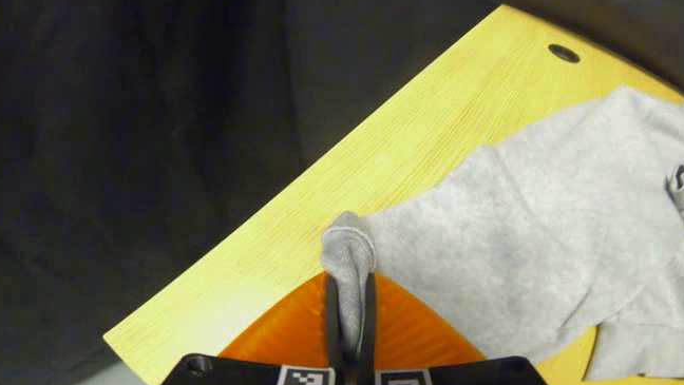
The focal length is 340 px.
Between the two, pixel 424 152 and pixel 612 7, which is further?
pixel 612 7

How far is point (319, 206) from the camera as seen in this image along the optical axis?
0.22 metres

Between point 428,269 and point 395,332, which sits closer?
point 395,332

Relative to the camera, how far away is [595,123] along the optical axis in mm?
253

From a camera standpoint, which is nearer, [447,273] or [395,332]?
[395,332]

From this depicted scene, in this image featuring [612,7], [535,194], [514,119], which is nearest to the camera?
[535,194]

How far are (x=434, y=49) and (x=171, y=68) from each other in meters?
0.46

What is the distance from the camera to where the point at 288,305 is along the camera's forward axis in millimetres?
121

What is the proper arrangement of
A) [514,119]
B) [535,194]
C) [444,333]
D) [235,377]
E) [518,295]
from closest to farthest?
[235,377], [444,333], [518,295], [535,194], [514,119]

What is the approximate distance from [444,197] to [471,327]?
0.311 feet

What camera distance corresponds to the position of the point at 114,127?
37.2 cm

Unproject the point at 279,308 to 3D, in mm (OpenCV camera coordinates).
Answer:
(-23, 50, 118)

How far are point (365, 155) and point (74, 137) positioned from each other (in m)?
0.36

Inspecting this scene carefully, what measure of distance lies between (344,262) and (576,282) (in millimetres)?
146

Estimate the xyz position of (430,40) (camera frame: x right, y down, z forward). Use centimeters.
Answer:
(16.4, -31.6, 55.1)

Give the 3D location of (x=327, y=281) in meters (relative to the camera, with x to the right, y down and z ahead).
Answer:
(-0.006, 0.044, 0.142)

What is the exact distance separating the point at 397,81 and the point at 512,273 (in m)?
0.57

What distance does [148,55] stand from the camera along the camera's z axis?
36.0 cm

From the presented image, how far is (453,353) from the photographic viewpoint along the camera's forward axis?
91 millimetres

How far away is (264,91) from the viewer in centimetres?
65.5

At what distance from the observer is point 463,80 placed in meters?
0.32

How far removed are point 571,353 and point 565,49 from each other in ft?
1.56

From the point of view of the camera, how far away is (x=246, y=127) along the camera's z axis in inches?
26.15
